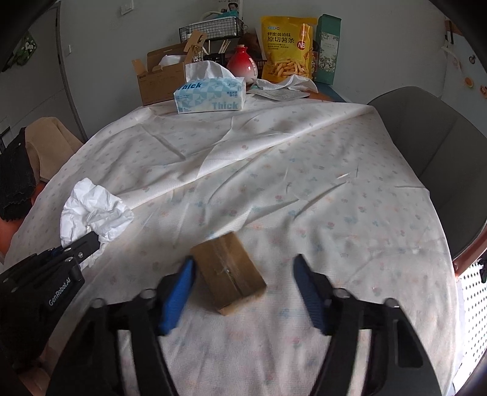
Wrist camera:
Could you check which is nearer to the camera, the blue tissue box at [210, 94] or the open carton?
the blue tissue box
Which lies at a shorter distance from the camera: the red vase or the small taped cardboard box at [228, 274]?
the small taped cardboard box
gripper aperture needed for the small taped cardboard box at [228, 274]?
30 millimetres
